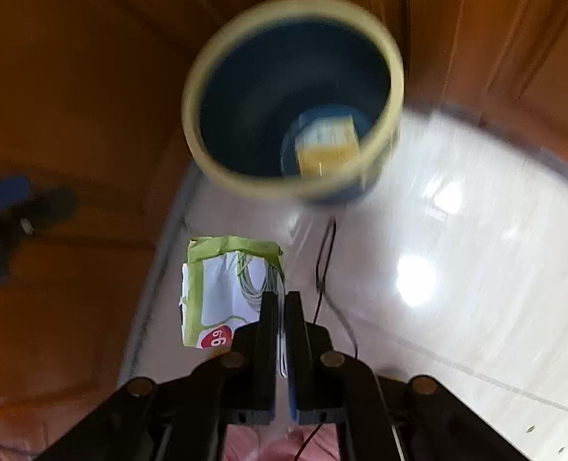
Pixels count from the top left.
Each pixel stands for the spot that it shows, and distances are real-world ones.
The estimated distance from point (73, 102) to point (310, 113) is 0.35 meters.
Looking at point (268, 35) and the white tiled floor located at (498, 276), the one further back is the white tiled floor located at (498, 276).
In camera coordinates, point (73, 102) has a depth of 0.28 meters.
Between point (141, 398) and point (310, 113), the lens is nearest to point (141, 398).
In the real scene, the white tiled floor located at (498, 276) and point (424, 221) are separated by 0.16 meters, point to point.
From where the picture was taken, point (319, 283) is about 0.47 meters away.
